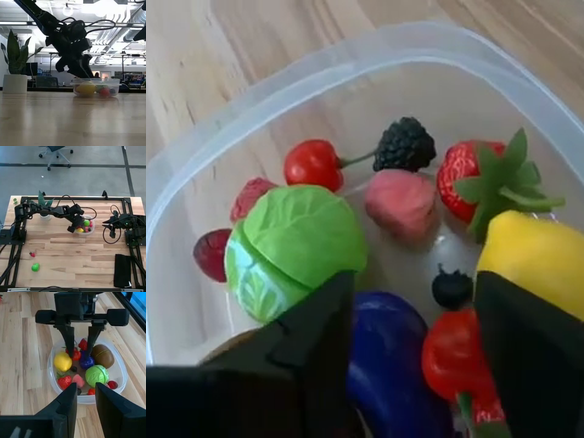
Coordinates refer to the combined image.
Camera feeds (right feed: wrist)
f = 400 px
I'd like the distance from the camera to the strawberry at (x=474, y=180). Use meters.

0.128

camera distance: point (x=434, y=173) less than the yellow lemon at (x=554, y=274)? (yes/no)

no

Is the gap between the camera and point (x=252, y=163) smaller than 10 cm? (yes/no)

no

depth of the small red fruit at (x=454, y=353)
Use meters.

0.109

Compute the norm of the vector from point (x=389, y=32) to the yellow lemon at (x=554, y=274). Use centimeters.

15.5

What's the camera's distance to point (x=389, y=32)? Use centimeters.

20.6

